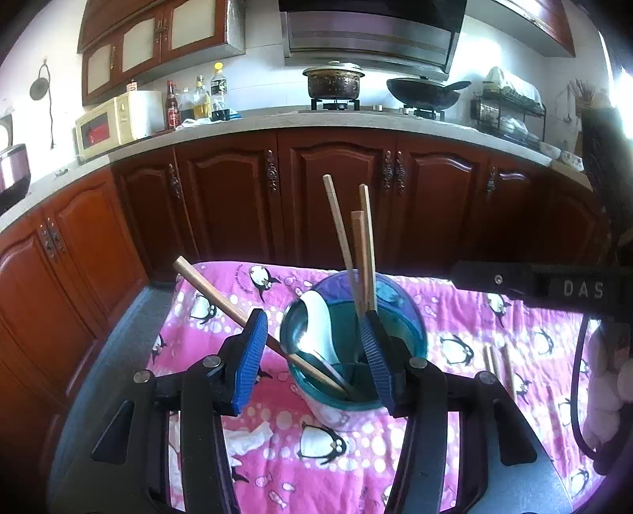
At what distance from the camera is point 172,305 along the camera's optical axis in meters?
0.363

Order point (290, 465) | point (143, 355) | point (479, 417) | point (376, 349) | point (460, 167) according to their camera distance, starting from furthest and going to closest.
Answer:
point (143, 355), point (460, 167), point (290, 465), point (376, 349), point (479, 417)

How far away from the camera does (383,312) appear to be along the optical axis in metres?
0.226

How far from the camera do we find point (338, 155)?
0.757 metres

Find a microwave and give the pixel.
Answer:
(105, 133)

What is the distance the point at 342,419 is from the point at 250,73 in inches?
57.71

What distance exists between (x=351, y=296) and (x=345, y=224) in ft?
2.285

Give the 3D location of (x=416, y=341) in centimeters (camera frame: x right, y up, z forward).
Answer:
(9.0, -7.2, 19.0)

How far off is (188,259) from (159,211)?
262mm

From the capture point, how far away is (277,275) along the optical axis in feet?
1.216

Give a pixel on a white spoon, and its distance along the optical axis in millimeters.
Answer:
[321,320], 217 millimeters

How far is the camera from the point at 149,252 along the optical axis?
1021 mm

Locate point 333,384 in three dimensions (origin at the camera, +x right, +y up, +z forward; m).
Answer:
(0.018, -0.108, 0.190)

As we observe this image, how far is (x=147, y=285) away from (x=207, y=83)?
1.116 m

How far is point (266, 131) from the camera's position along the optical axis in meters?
0.716

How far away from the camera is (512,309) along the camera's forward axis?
0.970ft

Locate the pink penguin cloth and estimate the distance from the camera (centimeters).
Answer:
(277, 431), 21.7 centimeters

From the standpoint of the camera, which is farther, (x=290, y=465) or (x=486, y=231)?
(x=486, y=231)

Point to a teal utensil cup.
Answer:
(408,328)

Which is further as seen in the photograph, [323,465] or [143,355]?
[143,355]

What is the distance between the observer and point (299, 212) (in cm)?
88.4
